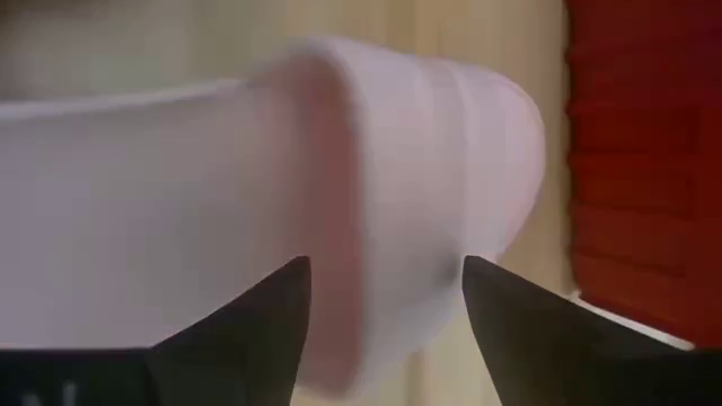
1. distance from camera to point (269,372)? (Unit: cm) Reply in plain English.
Point (269,372) sits 6.8 centimeters from the camera.
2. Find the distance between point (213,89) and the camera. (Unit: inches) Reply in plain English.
From where the picture was taken, point (213,89) is about 5.0 inches away.
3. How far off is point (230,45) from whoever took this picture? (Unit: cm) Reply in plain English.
Measured from the camera, point (230,45) is 12.9 centimeters away.
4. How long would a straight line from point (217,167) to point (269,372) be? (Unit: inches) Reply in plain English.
The distance separating point (217,167) and point (269,372) is roughly 3.3 inches.
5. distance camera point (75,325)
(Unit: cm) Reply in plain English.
Looking through the camera, point (75,325) is about 11.5 centimeters away.
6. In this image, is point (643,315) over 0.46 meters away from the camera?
No
